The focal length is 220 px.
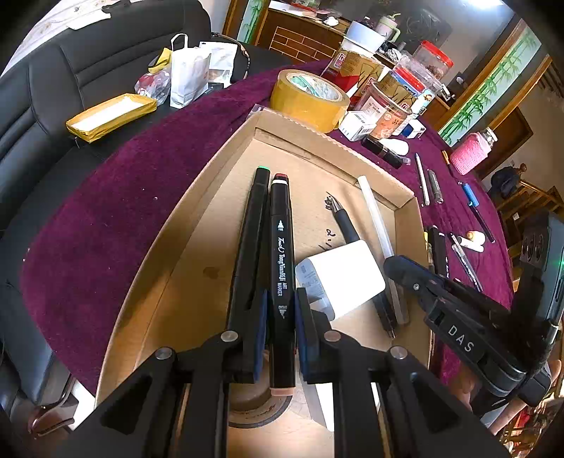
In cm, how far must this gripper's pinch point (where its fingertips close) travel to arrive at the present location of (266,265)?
2.0

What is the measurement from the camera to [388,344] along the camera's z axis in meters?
0.162

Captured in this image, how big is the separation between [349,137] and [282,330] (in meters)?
0.286

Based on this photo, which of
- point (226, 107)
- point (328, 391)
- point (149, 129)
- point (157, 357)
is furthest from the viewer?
point (226, 107)

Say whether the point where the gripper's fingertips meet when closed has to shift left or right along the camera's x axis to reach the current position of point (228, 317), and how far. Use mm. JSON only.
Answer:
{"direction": "left", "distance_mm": 31}

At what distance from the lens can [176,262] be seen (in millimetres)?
139

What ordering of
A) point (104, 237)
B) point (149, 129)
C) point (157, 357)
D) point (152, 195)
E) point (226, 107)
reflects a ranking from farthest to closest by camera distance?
point (226, 107), point (149, 129), point (152, 195), point (104, 237), point (157, 357)

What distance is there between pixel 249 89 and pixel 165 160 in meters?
0.179

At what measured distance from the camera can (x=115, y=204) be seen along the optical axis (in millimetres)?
141

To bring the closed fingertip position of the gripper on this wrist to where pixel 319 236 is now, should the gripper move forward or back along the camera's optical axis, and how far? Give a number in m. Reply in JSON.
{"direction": "forward", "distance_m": 0.057}

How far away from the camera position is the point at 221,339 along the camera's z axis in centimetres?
7.5

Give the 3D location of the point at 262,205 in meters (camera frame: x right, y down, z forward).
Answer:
(-0.014, -0.024, 0.162)

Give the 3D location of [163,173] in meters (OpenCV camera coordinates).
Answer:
(-0.105, -0.057, 0.167)

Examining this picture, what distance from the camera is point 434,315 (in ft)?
0.319

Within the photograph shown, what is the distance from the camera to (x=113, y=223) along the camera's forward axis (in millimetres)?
134

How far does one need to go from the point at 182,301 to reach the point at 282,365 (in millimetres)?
77

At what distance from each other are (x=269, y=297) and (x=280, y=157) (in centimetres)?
15.7

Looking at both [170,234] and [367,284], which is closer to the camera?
[170,234]

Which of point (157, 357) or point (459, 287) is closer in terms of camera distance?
point (157, 357)

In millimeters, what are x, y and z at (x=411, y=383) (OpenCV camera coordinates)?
(41, 46, 47)

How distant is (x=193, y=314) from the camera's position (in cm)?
12.7

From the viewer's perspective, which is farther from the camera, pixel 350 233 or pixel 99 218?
pixel 350 233

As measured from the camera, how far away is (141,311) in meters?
0.101

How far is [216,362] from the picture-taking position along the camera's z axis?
62 mm

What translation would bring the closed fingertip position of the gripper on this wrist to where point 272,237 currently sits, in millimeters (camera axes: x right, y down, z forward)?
(-5, -34, 8)

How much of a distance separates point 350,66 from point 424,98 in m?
0.216

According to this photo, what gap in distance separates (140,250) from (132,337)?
0.066 m
